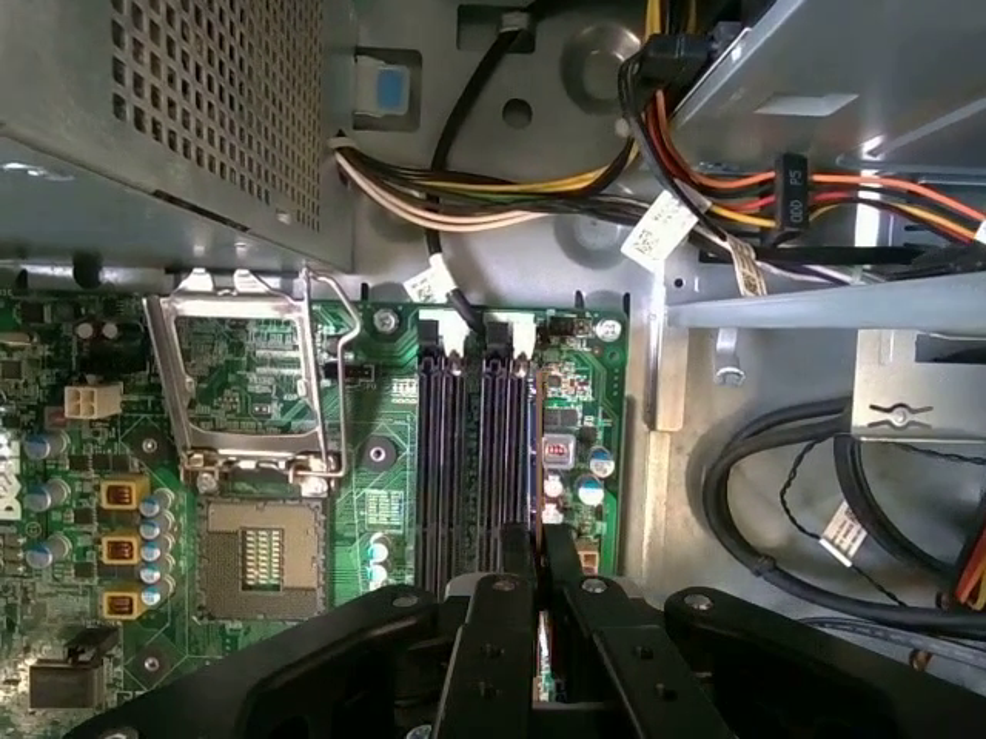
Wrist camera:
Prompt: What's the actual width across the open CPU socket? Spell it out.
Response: four centimetres

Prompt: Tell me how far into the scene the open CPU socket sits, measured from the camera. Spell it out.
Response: twenty centimetres

